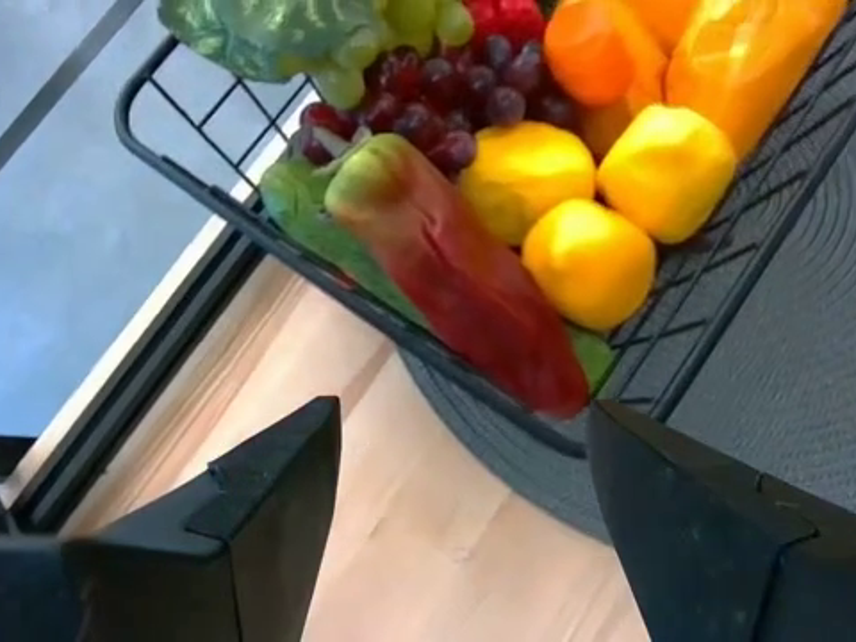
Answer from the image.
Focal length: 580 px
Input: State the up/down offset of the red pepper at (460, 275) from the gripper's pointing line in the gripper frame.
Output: Go 0.005 meters up.
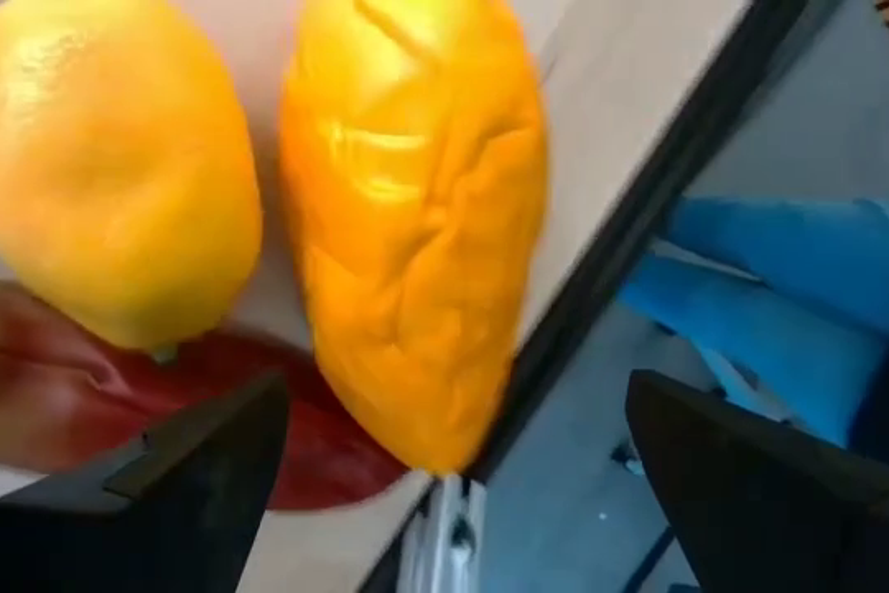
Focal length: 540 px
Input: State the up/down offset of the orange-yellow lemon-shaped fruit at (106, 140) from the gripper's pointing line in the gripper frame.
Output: Go 0.051 meters up.
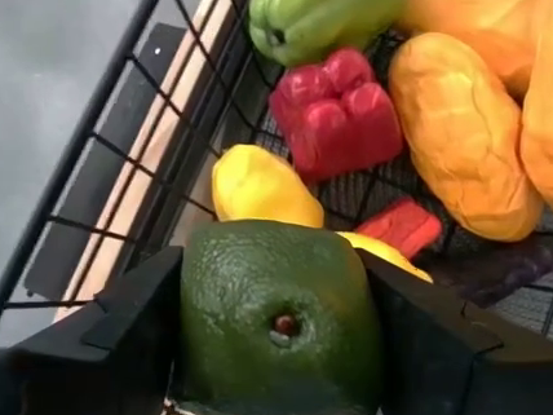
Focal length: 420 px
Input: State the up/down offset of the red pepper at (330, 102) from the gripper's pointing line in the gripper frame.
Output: Go 0.031 meters up.
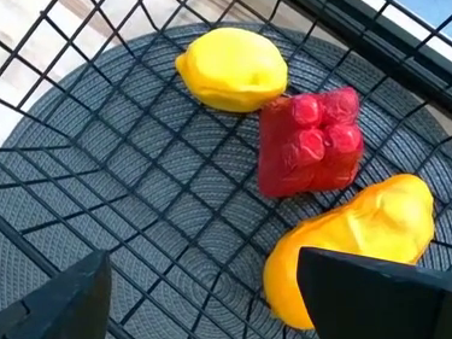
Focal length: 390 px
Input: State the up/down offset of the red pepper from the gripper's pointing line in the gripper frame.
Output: Go 0.013 meters up.
